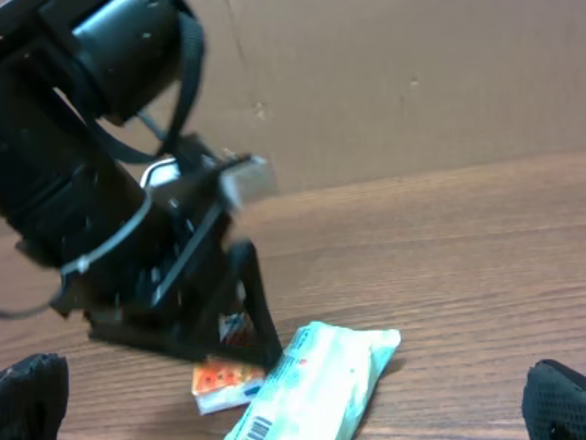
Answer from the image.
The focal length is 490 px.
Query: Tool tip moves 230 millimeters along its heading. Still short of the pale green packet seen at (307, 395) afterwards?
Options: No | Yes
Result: No
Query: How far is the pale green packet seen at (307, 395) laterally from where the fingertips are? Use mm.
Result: right 7 millimeters
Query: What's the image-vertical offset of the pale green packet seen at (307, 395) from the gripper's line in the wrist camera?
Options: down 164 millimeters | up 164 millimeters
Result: down 164 millimeters
